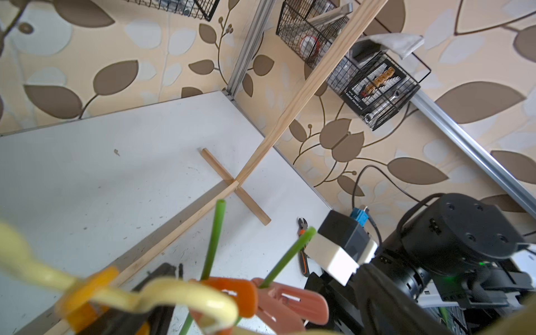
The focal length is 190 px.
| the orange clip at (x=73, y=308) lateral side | Left |
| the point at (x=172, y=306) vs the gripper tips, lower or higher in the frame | Lower |
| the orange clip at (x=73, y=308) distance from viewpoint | 0.06 m |
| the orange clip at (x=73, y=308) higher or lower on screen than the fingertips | Lower |
